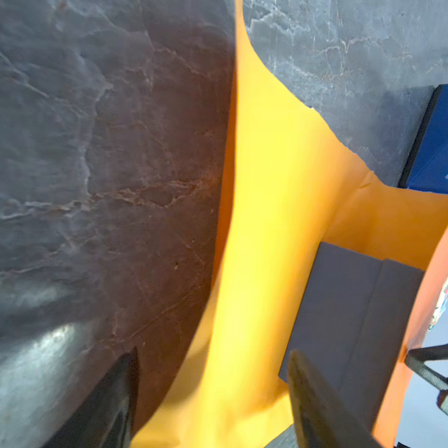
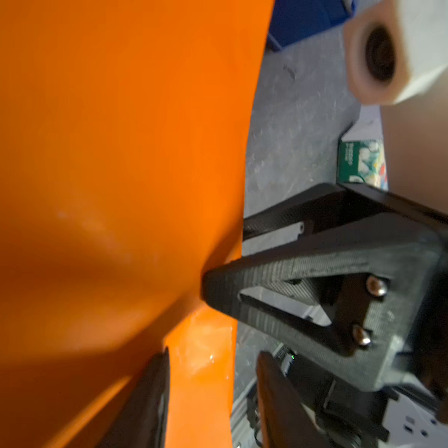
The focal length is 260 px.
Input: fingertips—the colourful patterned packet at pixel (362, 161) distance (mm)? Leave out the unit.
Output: 396
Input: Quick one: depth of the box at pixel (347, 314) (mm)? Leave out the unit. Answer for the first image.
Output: 210
